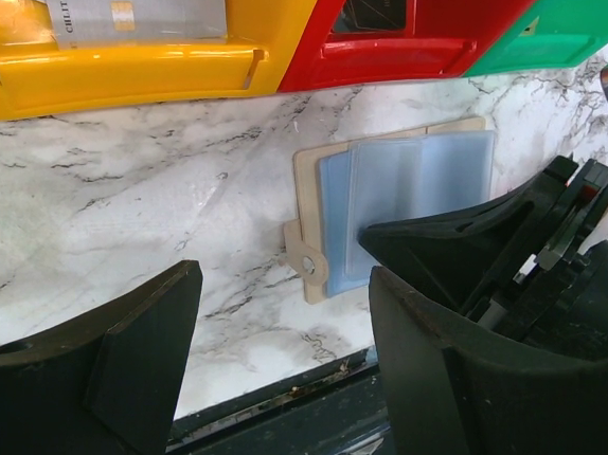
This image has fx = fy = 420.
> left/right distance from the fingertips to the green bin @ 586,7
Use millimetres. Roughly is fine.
The TCP must translate sideways to align with the green bin @ 586,7, by 200 mm to the right.
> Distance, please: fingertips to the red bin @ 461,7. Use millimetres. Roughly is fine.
The red bin @ 461,7 sits 180 mm from the gripper's fingertips.
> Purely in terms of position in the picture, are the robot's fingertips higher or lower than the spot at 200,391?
In the picture, the robot's fingertips appear higher than the spot at 200,391.
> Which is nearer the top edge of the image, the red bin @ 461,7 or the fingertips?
The red bin @ 461,7 is closer to the top edge than the fingertips.
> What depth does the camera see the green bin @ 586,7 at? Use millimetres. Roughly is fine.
In this image, the depth of the green bin @ 586,7 is roughly 276 mm.
